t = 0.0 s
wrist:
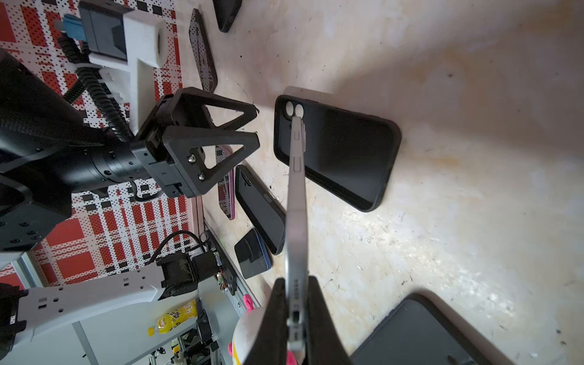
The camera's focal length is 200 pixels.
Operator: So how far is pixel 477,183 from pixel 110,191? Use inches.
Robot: 33.5
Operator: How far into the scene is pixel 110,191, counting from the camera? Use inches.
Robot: 24.8
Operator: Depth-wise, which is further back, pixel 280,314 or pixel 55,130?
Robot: pixel 55,130
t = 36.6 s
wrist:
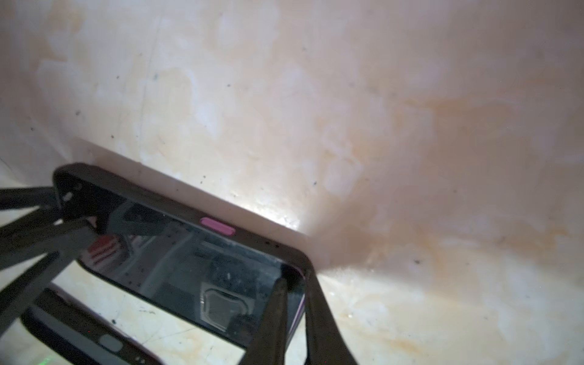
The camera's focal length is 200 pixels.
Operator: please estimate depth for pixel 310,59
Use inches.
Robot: 2.9
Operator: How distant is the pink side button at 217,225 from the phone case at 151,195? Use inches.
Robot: 1.6
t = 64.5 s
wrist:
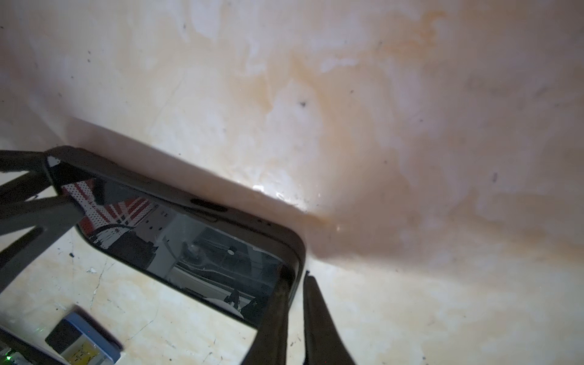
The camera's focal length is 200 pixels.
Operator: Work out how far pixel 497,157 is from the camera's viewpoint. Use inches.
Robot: 2.7
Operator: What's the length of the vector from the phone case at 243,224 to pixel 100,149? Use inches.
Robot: 3.8
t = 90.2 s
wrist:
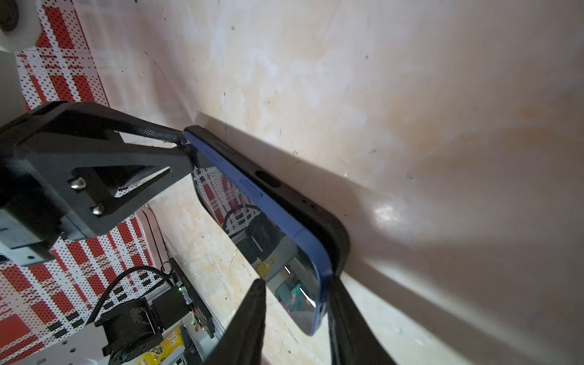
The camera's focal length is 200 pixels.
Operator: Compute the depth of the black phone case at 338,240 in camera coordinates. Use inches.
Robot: 3.5
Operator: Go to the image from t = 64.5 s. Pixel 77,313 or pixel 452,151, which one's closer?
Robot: pixel 452,151
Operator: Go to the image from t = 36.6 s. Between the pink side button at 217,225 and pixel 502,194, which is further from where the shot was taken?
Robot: pink side button at 217,225
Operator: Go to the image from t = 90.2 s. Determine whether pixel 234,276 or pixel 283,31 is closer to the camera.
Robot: pixel 283,31
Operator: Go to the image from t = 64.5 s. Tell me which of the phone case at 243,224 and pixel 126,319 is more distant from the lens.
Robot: pixel 126,319
